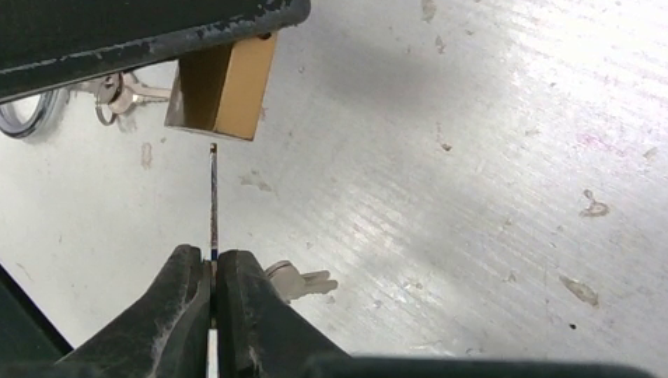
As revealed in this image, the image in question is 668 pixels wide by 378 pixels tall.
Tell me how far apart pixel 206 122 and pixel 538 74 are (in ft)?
0.363

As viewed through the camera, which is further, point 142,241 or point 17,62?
point 142,241

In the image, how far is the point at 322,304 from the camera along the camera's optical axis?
22.2 centimetres

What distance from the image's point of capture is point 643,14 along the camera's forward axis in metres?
0.177

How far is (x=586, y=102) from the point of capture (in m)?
0.183

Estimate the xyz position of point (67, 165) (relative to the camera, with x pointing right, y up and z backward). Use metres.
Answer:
(-0.133, 0.012, -0.287)

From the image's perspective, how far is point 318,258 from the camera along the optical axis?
8.74 inches

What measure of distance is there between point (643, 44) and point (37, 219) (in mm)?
271

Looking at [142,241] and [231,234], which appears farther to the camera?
[142,241]

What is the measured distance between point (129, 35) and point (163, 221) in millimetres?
168

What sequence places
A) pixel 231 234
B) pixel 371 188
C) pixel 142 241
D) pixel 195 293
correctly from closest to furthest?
pixel 195 293 < pixel 371 188 < pixel 231 234 < pixel 142 241

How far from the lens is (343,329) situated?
0.218 m

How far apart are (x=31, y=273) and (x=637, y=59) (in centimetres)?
28.2

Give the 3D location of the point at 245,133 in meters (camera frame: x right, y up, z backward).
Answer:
(-0.018, 0.011, -0.120)

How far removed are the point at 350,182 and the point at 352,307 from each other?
1.71 inches

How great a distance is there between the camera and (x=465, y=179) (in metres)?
0.198

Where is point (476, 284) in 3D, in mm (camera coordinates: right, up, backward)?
(43, -29, -197)

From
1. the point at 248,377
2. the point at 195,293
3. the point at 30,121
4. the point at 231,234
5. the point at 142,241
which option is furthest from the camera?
the point at 30,121

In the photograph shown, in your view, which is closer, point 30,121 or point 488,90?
point 488,90

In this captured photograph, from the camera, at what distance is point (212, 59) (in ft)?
0.389

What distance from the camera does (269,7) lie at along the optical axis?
11.0cm

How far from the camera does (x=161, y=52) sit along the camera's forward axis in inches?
3.95

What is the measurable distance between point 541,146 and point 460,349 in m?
0.067
